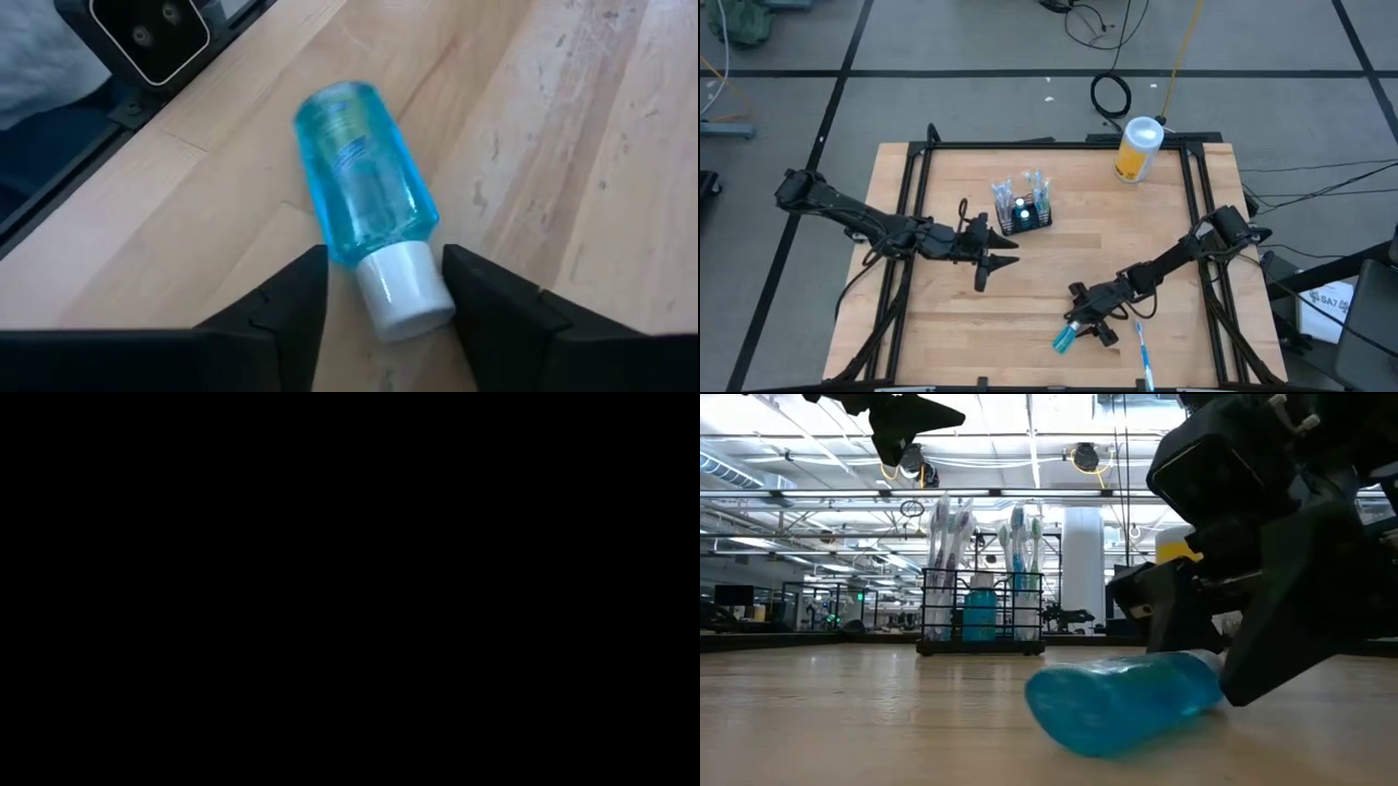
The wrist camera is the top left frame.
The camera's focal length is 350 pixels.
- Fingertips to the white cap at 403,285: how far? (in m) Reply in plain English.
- The Euclidean distance from the gripper fingertips to the white cap at 403,285 is 0.019 meters.
